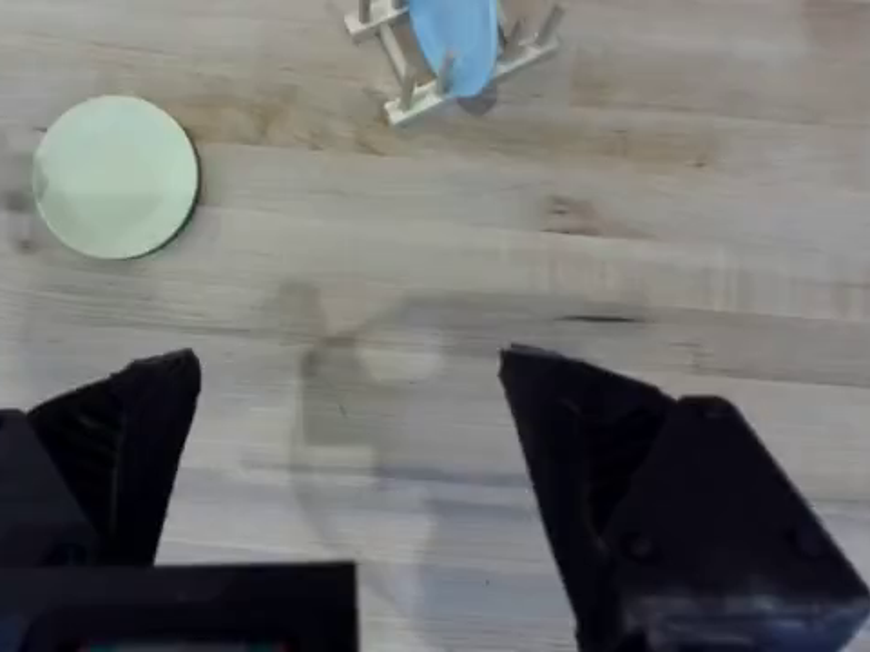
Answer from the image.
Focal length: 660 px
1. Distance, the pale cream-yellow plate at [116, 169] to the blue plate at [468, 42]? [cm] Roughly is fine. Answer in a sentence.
Going straight from the pale cream-yellow plate at [116, 169] to the blue plate at [468, 42] covers 25 cm.
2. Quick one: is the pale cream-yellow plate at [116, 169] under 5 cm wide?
No
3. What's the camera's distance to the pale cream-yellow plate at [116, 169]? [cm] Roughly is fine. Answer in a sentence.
From the viewpoint of this photo, the pale cream-yellow plate at [116, 169] is 47 cm away.
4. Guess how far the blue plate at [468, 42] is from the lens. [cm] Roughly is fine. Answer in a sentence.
From where the picture was taken, the blue plate at [468, 42] is about 40 cm away.
